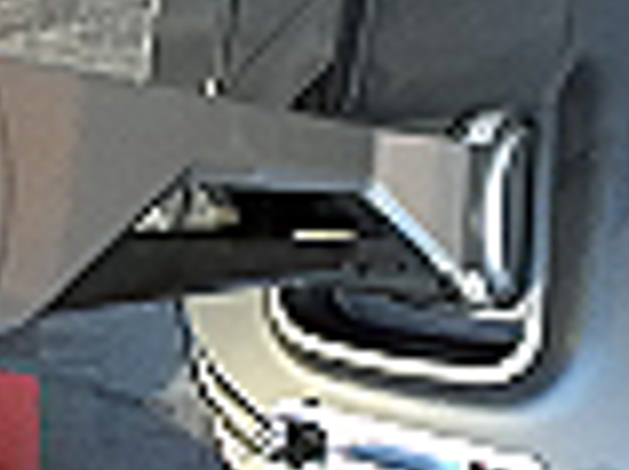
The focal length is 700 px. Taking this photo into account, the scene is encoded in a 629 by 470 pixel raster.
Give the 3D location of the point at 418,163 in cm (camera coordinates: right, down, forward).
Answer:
(5.3, -3.6, 35.0)

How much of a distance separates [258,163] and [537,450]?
0.957 feet

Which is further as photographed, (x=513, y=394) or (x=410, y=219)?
(x=513, y=394)

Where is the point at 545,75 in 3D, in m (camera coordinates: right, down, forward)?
(0.166, -0.114, 0.488)

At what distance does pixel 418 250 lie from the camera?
0.366 metres

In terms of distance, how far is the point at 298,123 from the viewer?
0.926 feet

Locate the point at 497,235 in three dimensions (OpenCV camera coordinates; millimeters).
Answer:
(105, 0, 390)

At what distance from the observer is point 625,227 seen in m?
0.422

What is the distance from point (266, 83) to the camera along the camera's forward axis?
1.988 feet

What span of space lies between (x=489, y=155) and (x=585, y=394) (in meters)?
0.165

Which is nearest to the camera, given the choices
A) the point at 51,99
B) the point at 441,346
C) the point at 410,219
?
the point at 51,99

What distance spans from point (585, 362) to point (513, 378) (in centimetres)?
4.8

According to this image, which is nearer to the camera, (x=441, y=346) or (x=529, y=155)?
(x=529, y=155)

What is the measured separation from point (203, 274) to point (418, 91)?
1.102ft

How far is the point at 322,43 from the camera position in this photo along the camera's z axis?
57.6cm

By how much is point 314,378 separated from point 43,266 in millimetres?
362

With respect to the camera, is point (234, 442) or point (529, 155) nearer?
point (529, 155)

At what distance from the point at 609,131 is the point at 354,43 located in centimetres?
23.2

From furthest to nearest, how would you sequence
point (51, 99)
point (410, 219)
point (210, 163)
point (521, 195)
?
1. point (521, 195)
2. point (410, 219)
3. point (210, 163)
4. point (51, 99)

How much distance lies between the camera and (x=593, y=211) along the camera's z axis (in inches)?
17.08

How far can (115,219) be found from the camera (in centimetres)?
21.6

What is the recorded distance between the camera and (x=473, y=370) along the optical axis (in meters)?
0.442

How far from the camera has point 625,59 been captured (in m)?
0.433
